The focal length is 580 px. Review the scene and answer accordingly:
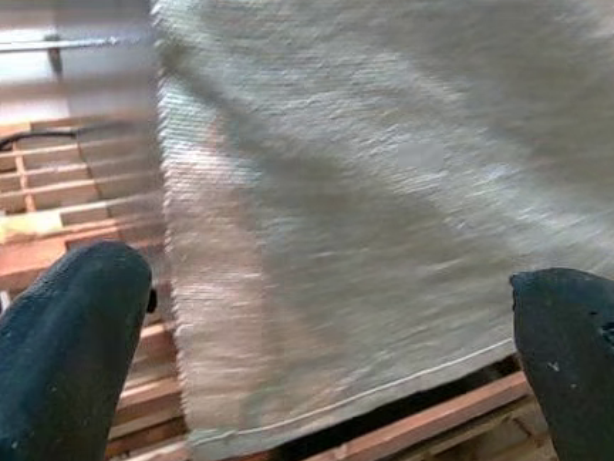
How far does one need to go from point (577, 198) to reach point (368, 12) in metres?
0.161

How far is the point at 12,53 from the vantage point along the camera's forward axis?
55.8cm

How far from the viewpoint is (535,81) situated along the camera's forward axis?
227 mm

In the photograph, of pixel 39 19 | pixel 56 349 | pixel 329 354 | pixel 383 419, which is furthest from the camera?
pixel 39 19

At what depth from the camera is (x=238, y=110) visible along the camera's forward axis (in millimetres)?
180

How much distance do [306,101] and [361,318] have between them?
0.107 m

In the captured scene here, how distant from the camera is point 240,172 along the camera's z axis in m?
0.192

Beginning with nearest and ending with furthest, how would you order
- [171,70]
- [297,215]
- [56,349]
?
[56,349] → [171,70] → [297,215]

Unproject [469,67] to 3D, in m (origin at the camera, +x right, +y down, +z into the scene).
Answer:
(0.059, -0.059, 0.209)

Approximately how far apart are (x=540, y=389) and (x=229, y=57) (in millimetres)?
126

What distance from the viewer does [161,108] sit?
0.179 meters

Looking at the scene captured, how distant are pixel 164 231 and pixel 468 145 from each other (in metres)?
0.122

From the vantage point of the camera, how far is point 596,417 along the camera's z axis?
3.08 inches

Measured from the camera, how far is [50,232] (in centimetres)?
40.5

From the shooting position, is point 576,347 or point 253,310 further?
point 253,310

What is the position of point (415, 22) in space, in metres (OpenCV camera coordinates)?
(0.036, -0.069, 0.190)

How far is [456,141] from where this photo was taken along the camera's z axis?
0.738 feet

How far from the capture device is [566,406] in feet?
0.282

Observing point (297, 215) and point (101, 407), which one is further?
point (297, 215)

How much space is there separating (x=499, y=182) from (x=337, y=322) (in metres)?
0.092

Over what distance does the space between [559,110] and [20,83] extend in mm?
529

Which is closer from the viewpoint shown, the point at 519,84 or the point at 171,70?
the point at 171,70

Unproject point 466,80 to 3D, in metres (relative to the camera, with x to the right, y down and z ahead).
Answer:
(0.059, -0.055, 0.212)
